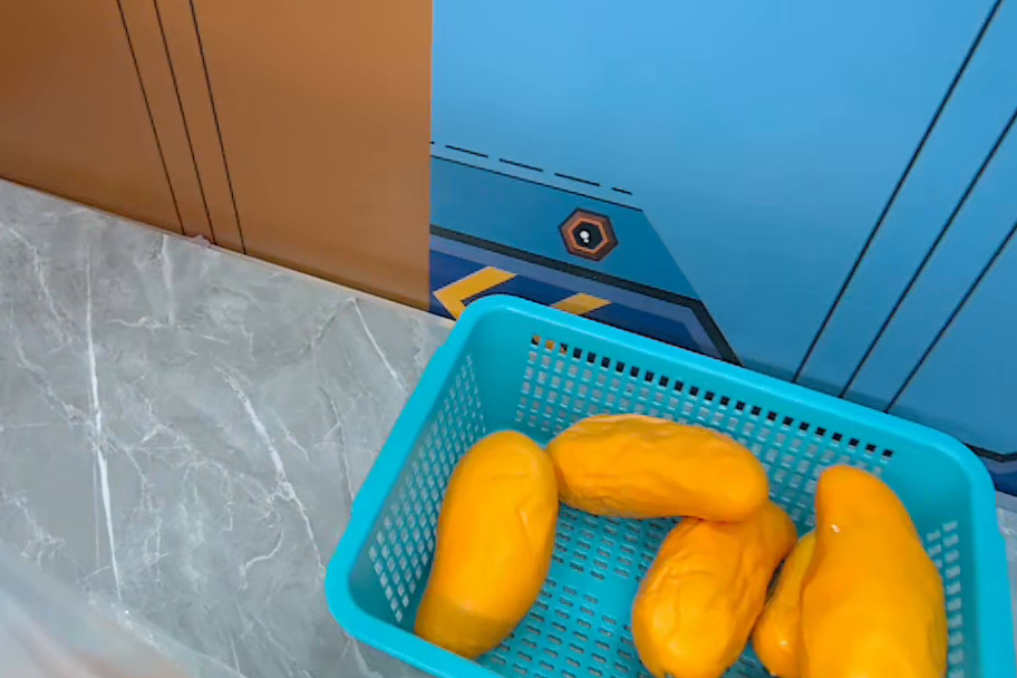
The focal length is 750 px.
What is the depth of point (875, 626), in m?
0.40
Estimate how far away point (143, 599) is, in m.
0.52
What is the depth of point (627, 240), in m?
0.58
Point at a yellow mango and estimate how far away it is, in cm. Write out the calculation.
Position in the image: (635, 467)
Edges: (554, 462), (764, 472)
Size in the image = √((764 - 554)² + (472 - 462)²) = 210 px
Actual size ≈ 13.5 cm
Depth = focal length · actual size / size in the image = 750 · 13.5 / 210 = 48.2 cm
